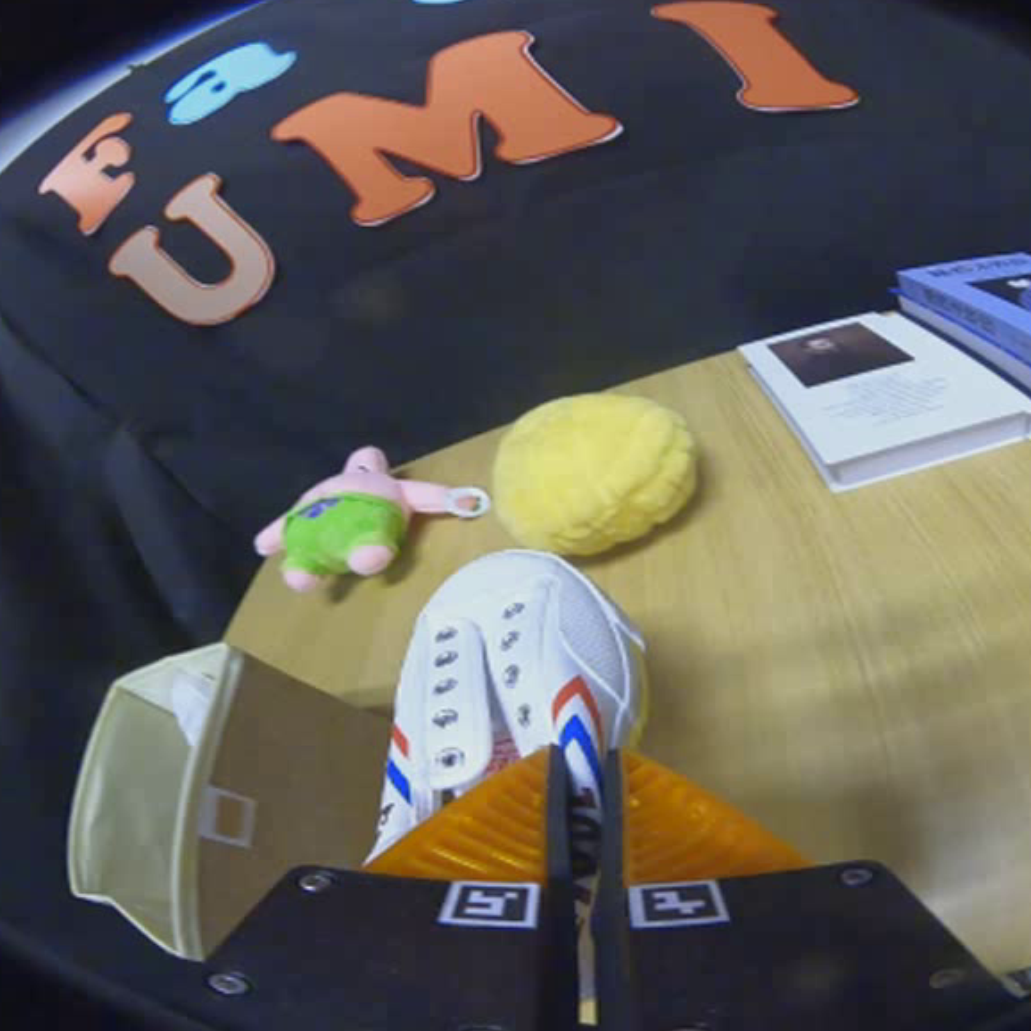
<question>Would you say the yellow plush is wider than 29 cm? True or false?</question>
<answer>False</answer>
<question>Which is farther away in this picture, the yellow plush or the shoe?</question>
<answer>The more distant is the yellow plush.</answer>
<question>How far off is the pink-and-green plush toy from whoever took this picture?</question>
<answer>The camera is 50.5 cm from the pink-and-green plush toy.</answer>
